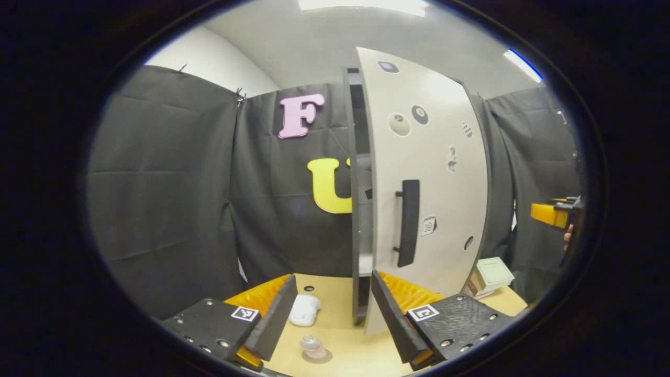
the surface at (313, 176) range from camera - 875 mm
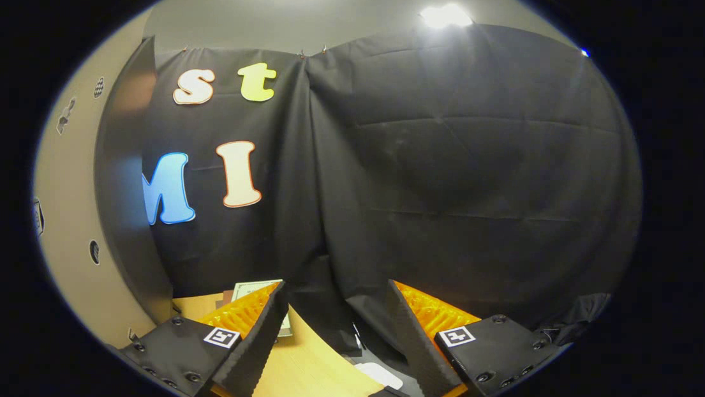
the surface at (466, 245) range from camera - 584 mm
